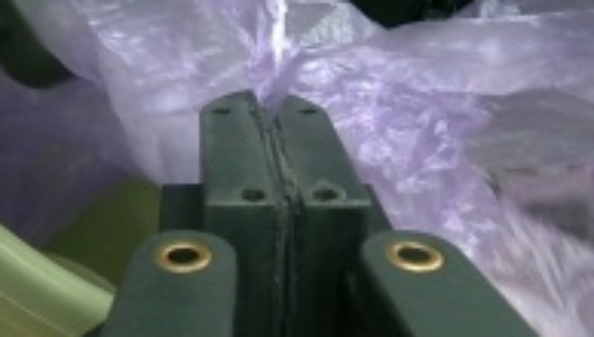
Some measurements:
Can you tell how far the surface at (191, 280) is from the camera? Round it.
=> 7 cm
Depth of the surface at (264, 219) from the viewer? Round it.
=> 8 cm
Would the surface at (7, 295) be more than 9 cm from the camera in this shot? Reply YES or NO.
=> YES
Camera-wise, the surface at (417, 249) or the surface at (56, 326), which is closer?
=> The surface at (417, 249)
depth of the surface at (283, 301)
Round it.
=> 8 cm
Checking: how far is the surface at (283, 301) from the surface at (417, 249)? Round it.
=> 2 cm
